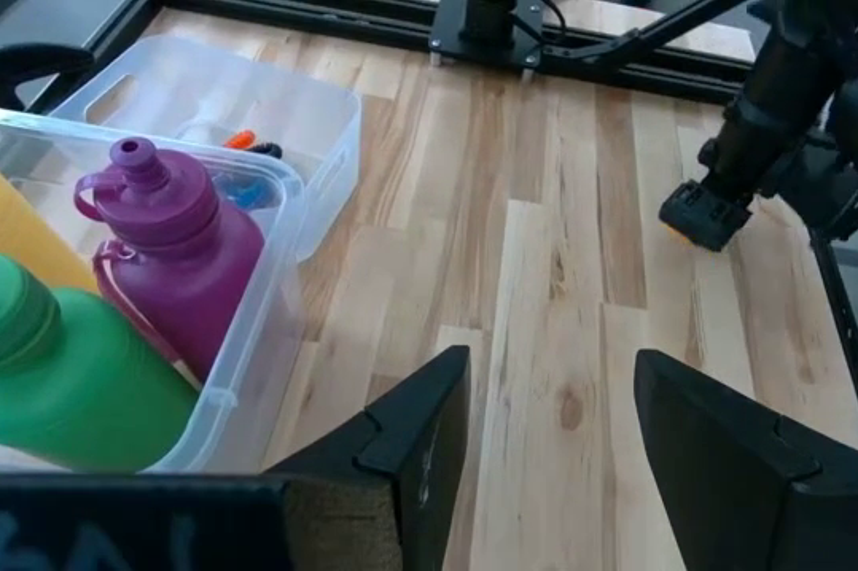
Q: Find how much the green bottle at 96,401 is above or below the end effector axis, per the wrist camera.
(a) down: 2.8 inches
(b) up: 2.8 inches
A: a
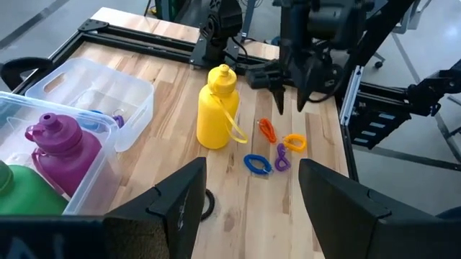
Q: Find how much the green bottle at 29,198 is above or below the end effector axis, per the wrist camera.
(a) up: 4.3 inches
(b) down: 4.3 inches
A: b
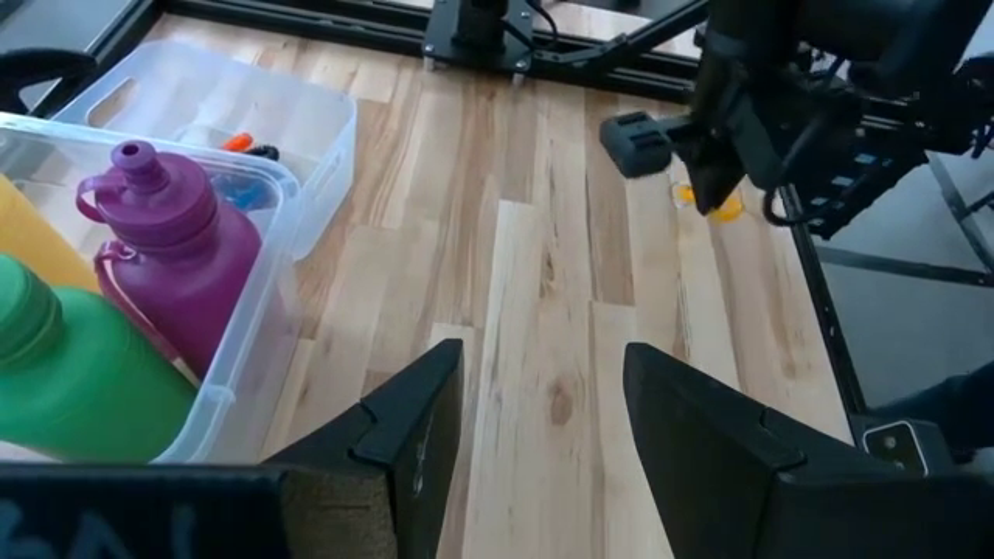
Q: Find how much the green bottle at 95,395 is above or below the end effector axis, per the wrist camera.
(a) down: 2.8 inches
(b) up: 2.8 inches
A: a
